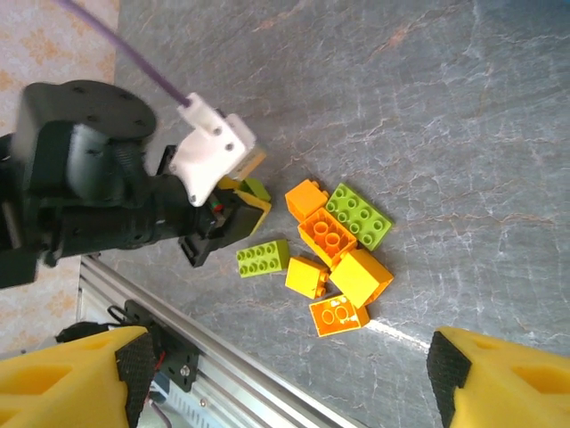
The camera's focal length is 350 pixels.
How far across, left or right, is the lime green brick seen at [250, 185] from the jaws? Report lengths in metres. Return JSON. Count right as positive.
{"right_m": -0.042}
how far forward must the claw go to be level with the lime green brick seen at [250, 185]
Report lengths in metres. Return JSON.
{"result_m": 0.288}
